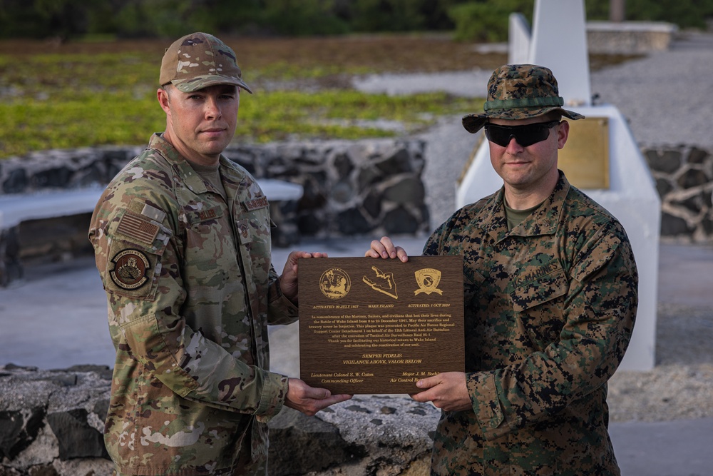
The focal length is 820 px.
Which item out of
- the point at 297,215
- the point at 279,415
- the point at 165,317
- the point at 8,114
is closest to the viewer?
the point at 165,317

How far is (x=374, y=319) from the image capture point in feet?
7.97

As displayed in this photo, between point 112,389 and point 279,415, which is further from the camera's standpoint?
point 279,415

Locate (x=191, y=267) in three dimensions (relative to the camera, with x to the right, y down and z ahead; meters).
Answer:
(-0.45, 0.08, 2.25)

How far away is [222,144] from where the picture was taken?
7.76 feet

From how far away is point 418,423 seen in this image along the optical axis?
3.07 m

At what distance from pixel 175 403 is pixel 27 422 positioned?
1.14 meters

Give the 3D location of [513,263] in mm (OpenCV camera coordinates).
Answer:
(458, 75, 2398)

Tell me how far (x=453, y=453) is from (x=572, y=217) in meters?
0.78

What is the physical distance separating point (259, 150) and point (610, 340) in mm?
7074

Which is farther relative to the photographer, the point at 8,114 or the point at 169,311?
the point at 8,114

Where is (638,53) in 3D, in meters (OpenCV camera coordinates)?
(7.30, -4.76, 21.34)

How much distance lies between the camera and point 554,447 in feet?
7.62

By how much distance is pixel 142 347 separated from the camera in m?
2.15

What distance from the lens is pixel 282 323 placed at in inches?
108

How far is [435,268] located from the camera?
2.40m

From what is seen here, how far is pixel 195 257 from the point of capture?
88.9 inches

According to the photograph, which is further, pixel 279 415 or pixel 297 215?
pixel 297 215

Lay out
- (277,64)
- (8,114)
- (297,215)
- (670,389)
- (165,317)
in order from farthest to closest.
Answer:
(277,64) → (8,114) → (297,215) → (670,389) → (165,317)

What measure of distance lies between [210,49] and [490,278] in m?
1.04

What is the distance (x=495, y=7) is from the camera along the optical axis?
2856cm

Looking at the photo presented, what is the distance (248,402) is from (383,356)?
0.42 metres

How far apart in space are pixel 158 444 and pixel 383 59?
19586 millimetres
